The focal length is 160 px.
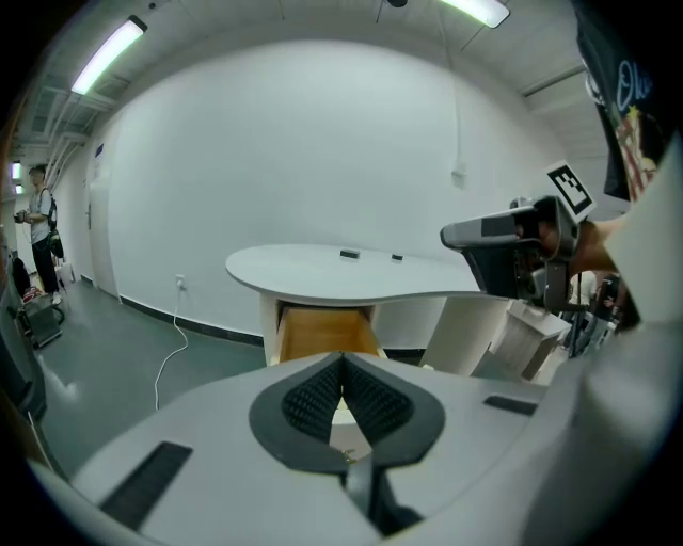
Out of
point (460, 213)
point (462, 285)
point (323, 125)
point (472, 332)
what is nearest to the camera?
point (462, 285)

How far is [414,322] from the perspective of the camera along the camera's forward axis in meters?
1.083

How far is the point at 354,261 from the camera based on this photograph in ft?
1.763

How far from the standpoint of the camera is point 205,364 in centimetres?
79.8

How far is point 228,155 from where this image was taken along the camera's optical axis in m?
0.706

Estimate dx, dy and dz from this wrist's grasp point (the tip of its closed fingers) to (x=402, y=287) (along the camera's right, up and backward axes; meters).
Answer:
(0.130, 0.020, -0.231)

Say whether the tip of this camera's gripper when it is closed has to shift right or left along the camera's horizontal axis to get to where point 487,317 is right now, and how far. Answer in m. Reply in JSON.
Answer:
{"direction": "right", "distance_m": 0.604}

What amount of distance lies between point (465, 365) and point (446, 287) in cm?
56.2

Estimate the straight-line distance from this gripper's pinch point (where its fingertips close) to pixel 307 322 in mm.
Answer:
375

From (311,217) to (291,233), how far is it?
0.137m

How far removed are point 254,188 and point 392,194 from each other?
0.759 meters

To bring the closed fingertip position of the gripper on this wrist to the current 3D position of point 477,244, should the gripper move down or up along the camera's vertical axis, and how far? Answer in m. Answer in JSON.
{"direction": "up", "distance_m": 0.082}

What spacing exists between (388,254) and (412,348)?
848 millimetres

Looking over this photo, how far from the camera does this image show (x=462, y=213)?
33.27 inches

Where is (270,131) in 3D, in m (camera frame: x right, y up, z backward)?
(-0.387, 0.784, -0.685)

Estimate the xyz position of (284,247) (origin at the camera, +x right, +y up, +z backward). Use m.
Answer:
(-0.220, 0.096, -0.611)

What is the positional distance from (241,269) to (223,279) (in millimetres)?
808

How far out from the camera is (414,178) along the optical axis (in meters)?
0.782

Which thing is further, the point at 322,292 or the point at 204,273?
the point at 204,273

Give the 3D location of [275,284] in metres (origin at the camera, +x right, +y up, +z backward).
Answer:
(-0.112, -0.021, -0.268)

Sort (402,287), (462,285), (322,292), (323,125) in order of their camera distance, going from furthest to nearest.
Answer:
1. (323,125)
2. (462,285)
3. (402,287)
4. (322,292)

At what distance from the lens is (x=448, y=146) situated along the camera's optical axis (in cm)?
72.7

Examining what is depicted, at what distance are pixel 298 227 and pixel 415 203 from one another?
0.670 m

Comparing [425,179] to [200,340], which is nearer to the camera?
[425,179]

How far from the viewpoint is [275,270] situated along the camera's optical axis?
0.343m

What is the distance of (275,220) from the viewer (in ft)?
2.710

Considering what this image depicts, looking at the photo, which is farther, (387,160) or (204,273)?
(204,273)
